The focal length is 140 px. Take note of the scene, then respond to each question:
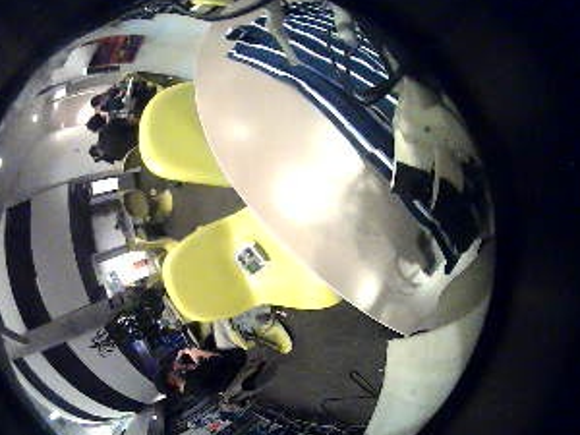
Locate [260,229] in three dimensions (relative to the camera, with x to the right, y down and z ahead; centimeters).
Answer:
(-12.8, 4.9, 62.6)

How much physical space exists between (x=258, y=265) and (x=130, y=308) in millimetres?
3322

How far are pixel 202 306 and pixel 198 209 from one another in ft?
4.879

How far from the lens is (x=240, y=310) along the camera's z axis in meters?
0.580

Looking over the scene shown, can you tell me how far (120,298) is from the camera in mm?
1244

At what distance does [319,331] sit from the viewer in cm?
105.0

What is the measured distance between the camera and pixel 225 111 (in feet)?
0.682

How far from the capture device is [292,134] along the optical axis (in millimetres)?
174

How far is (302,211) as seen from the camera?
0.186m

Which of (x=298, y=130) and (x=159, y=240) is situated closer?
(x=298, y=130)

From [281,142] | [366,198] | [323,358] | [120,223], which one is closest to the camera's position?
[366,198]

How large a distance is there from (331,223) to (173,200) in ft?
8.793

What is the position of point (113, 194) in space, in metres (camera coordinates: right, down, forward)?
(-5.690, -1.207, 2.475)

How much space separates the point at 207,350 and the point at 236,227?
107.8 cm

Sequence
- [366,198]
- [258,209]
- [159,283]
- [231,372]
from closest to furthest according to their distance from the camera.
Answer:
[366,198] < [258,209] < [231,372] < [159,283]

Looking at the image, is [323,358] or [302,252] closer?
[302,252]

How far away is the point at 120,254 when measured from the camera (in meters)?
3.330

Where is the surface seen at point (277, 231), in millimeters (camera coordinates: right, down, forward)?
(-17, 19, 207)

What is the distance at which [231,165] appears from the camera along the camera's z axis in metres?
0.225

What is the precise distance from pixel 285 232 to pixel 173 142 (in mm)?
416

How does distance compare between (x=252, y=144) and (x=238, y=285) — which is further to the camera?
(x=238, y=285)

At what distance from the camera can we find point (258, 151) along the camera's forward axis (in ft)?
0.654

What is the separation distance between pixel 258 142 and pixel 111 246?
7.975 meters
